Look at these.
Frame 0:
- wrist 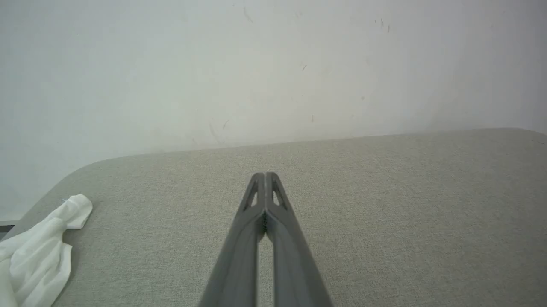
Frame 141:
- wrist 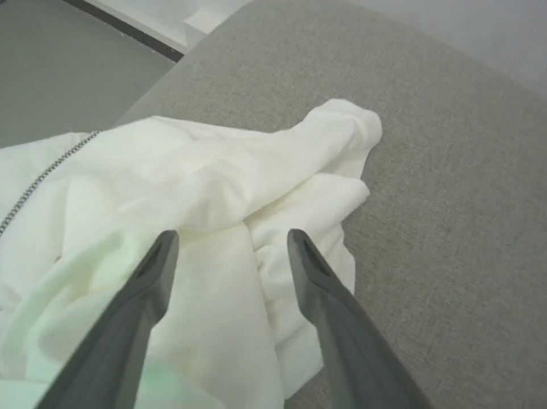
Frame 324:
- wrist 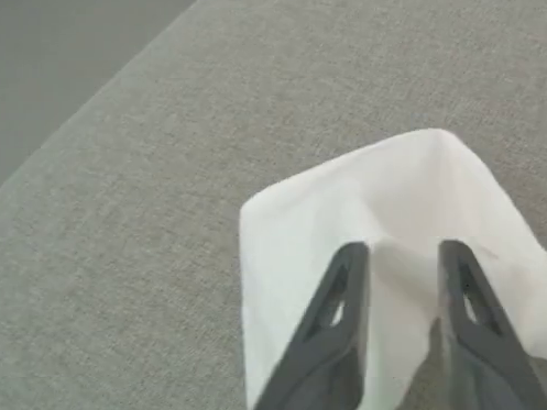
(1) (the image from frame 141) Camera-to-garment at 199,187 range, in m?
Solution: 0.151 meters
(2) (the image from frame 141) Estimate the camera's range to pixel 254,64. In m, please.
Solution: 0.260 meters
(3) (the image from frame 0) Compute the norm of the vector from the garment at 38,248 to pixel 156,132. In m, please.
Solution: 0.373 meters
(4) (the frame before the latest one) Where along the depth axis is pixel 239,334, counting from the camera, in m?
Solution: 0.138 meters
